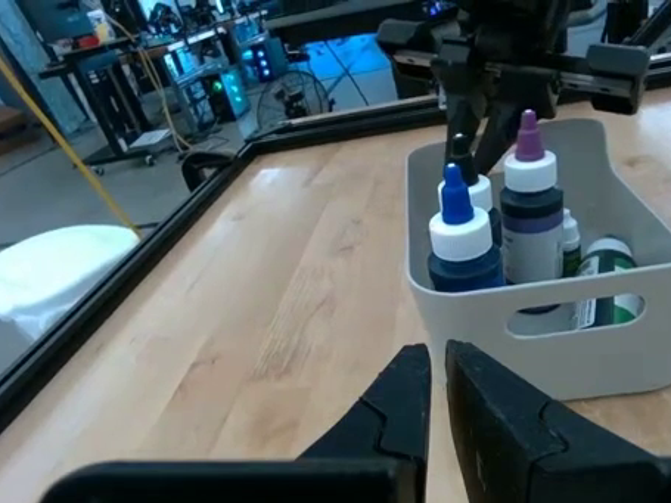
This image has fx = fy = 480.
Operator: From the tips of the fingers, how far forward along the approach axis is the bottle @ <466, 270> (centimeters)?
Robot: 10.6 cm
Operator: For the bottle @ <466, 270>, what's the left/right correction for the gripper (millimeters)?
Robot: Right: 25 mm
